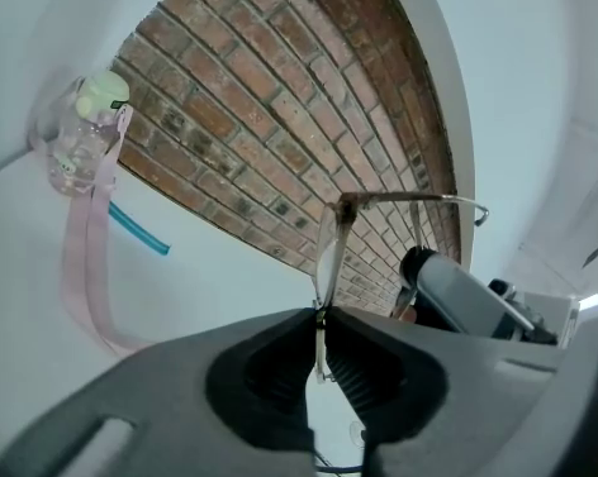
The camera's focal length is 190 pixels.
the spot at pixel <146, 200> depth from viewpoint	34.3 centimeters
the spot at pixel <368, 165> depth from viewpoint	50.1 centimeters
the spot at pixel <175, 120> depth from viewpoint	31.1 centimeters
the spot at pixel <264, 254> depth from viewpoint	59.1 centimeters
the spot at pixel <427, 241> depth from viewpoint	91.6 centimeters
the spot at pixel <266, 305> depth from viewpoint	45.2 centimeters
